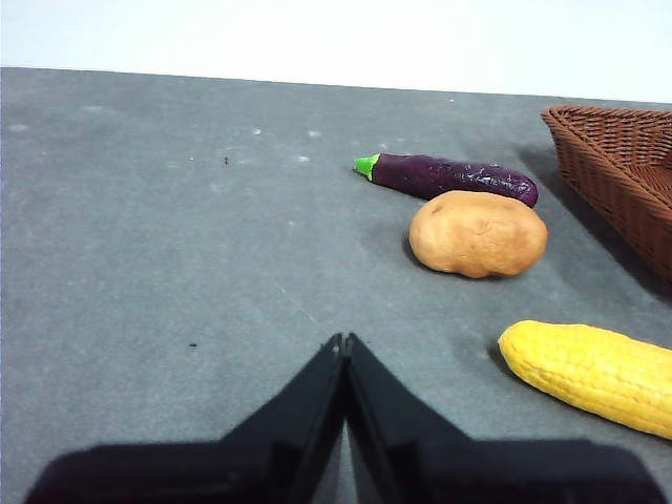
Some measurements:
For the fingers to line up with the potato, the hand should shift 4 inches right.
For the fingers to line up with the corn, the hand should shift 5 inches right.
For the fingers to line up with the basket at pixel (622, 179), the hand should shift 9 inches right.
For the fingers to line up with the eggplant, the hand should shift 4 inches right.
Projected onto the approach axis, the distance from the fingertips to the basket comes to 10 inches.
